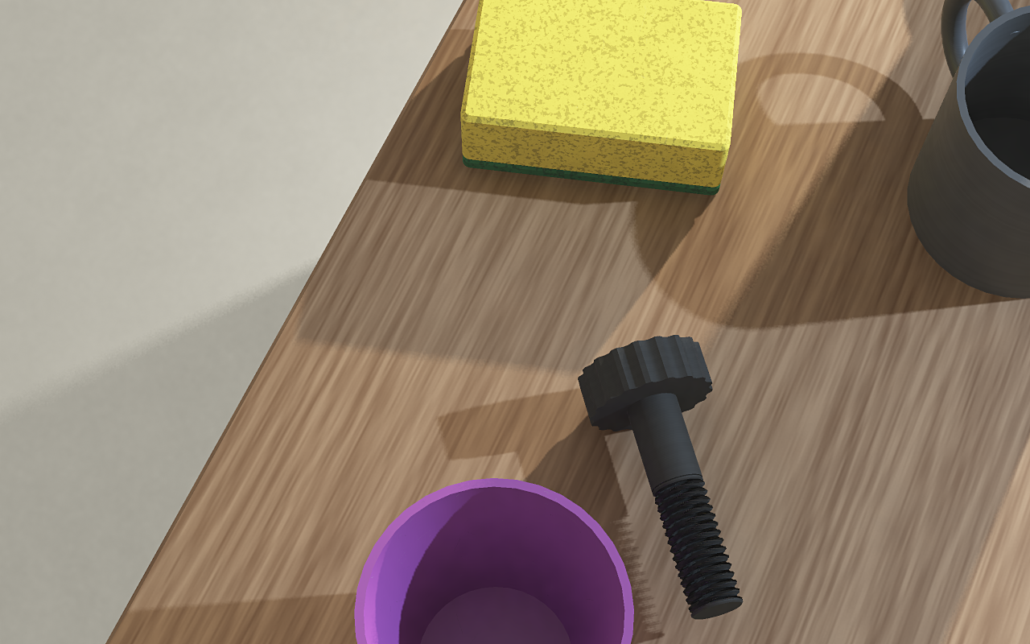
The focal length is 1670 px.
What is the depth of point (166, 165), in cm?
168.7
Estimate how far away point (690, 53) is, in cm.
67.0
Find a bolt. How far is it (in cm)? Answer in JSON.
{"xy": [653, 411], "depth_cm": 61.4}
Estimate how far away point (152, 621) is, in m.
0.615
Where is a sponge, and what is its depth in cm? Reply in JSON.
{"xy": [603, 91], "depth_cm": 66.2}
